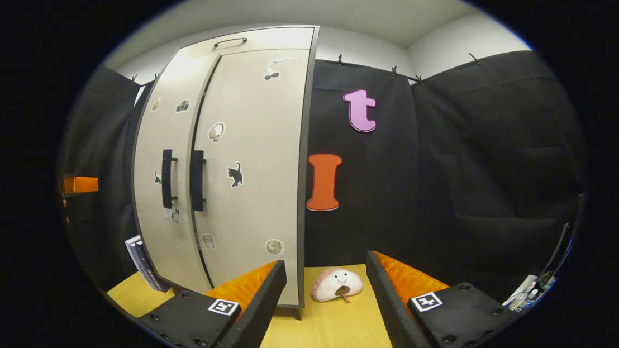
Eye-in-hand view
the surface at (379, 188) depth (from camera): 92.2cm
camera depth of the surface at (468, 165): 62.8cm
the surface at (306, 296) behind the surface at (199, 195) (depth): 22.0cm
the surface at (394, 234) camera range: 91.3cm
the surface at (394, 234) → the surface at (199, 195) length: 100.0cm
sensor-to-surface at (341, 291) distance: 56.7cm
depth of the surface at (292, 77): 38.7cm
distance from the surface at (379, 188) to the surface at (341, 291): 63.0cm
